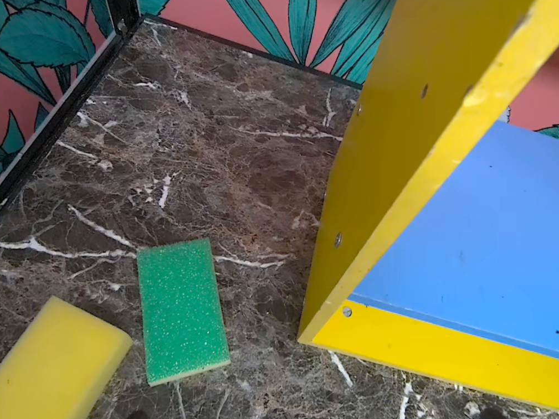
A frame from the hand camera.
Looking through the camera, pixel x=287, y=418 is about 33.1 centimetres away.
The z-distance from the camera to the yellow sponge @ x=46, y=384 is 29.8 centimetres.
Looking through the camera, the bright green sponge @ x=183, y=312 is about 34.6 centimetres away.
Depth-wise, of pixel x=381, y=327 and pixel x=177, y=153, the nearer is pixel x=381, y=327.
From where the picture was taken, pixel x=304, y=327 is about 33.3 centimetres away.
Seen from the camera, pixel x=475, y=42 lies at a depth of 11.3 centimetres.
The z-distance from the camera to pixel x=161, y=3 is 57.7 centimetres.
